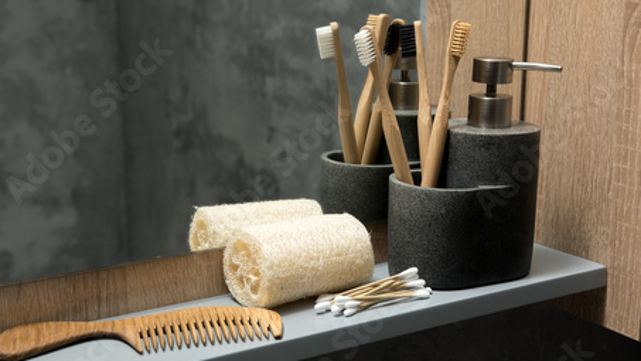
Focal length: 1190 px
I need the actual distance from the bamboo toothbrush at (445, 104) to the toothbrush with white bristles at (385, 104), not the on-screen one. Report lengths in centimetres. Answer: 4.1 cm
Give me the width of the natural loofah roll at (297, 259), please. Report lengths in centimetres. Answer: 5.2 cm
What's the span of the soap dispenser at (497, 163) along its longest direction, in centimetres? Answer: 15.1 cm
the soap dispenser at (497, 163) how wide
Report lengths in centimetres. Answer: 6.5 cm
